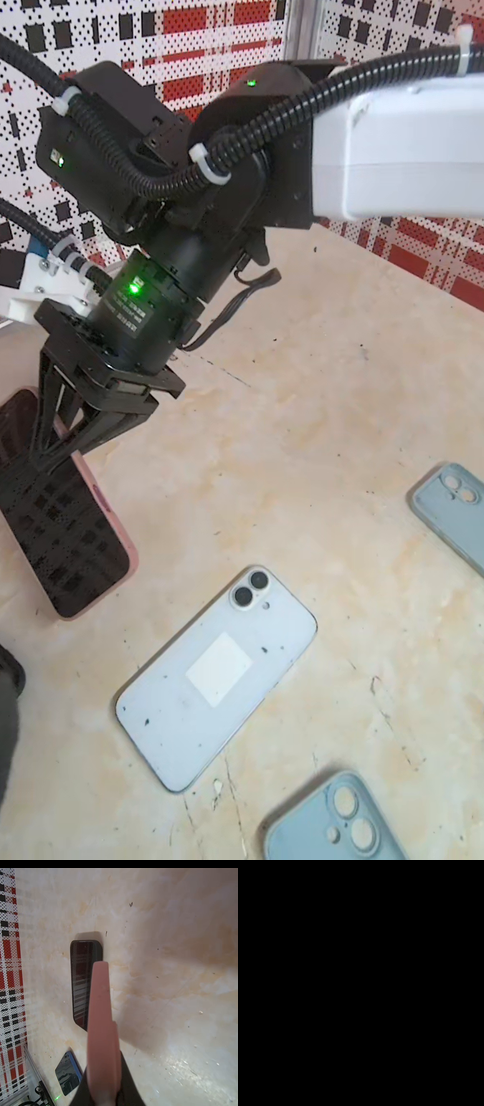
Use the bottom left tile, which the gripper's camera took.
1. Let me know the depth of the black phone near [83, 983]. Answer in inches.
It's about 8.8 inches away.
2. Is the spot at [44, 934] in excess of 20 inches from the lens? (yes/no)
No
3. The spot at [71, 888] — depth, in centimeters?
21.9 centimeters.
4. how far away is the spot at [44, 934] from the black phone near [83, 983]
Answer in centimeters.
Looks like 19.1 centimeters.
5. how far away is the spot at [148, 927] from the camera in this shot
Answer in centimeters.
Roughly 14.9 centimeters.
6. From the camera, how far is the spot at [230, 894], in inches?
Somewhere near 4.3 inches.
